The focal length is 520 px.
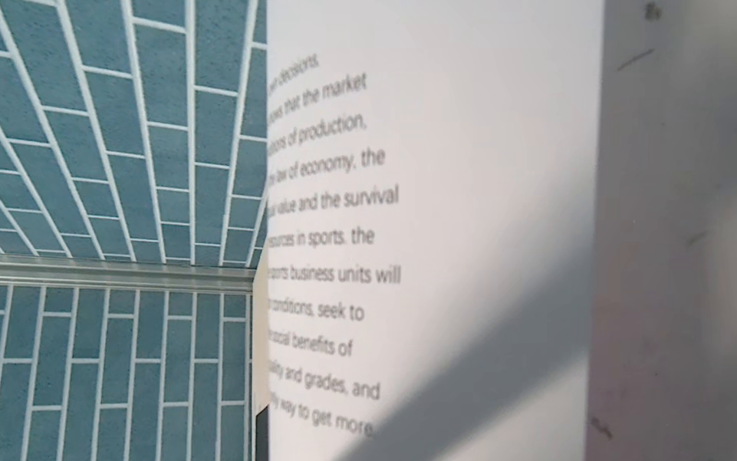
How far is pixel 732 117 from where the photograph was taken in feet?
0.25

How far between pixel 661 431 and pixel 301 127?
3.18 inches

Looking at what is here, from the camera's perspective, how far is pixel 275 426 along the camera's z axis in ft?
0.34

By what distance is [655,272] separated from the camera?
0.09 m

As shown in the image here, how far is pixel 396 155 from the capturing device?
86 mm

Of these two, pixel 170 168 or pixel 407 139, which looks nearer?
pixel 407 139

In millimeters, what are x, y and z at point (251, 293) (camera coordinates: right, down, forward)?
(-191, 104, 871)

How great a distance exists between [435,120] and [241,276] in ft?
2.65

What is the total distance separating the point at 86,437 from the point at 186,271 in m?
0.26

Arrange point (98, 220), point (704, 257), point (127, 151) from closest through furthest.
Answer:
point (704, 257) → point (127, 151) → point (98, 220)

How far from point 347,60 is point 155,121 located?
0.47 meters

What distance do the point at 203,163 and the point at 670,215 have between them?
552 mm

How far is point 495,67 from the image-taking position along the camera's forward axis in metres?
0.08

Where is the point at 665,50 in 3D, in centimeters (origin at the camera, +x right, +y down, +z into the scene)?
(5.2, -2.9, 9.0)

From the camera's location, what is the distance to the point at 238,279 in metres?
0.86

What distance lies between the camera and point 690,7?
0.09 metres

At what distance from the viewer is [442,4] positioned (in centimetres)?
8.4

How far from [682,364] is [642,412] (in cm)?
1.2

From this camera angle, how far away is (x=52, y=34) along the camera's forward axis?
1.383 ft

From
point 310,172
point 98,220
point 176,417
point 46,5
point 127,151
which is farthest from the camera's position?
point 176,417

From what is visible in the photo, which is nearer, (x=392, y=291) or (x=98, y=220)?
(x=392, y=291)

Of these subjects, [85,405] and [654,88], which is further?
[85,405]

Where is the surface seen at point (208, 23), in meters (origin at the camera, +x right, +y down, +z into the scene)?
(-0.115, -0.138, 0.414)
